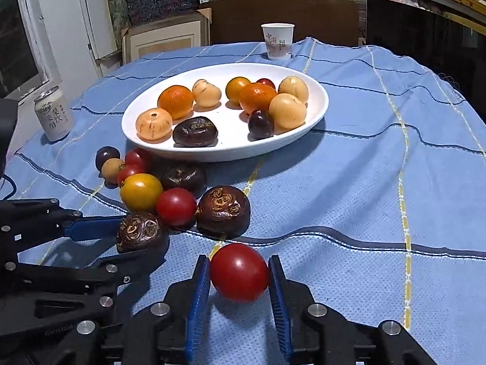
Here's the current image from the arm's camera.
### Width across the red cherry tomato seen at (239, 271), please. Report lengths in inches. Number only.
1.2

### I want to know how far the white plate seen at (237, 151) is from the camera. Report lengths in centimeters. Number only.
20.7

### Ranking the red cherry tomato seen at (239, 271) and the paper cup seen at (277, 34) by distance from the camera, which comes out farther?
paper cup

